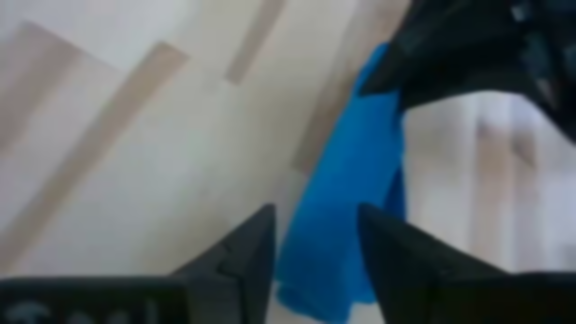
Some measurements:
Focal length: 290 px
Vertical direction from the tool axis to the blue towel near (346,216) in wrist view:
down
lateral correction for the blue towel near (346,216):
right
